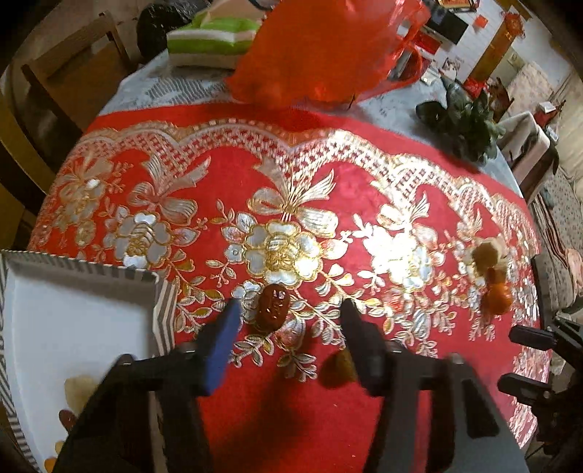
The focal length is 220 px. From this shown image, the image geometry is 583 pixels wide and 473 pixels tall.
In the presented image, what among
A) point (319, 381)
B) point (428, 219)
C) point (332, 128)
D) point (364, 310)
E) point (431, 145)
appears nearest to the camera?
point (319, 381)

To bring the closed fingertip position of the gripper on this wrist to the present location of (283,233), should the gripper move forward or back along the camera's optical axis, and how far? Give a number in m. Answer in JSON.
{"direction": "forward", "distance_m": 0.029}

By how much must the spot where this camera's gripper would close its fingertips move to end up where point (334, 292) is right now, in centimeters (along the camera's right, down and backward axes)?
(3.1, -0.2, -1.9)

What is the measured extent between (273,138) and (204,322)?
6.58 inches

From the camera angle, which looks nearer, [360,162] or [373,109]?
[360,162]

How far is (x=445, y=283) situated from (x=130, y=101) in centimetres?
43.5

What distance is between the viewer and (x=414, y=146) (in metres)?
0.234

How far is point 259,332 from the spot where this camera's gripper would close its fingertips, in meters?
0.028

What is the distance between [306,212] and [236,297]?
81 millimetres

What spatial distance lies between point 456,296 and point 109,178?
0.347 m

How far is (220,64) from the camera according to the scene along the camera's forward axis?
0.236 m

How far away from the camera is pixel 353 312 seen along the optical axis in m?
0.103

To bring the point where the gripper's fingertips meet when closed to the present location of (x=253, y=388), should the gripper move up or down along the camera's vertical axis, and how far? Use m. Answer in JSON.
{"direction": "down", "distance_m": 0.056}

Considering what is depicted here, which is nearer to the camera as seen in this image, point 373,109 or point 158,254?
point 158,254

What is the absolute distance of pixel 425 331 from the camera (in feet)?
0.486

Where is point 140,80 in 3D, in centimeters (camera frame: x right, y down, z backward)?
(-24.3, -26.8, -22.7)

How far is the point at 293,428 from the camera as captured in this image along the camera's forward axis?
0.111 meters

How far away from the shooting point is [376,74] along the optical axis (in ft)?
0.477

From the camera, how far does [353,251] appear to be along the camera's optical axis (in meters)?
0.163

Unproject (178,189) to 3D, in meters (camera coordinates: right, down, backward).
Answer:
(-0.089, -0.045, -0.160)

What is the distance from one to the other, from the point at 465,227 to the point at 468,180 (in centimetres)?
10.0

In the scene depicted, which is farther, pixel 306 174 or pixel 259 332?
pixel 306 174

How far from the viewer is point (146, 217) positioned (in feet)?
0.484

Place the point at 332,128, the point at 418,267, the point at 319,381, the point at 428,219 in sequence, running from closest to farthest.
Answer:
the point at 319,381, the point at 418,267, the point at 428,219, the point at 332,128

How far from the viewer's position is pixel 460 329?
153 mm

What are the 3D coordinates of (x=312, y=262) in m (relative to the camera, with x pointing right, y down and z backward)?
(0.016, 0.012, -0.155)

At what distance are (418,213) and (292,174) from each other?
0.412ft
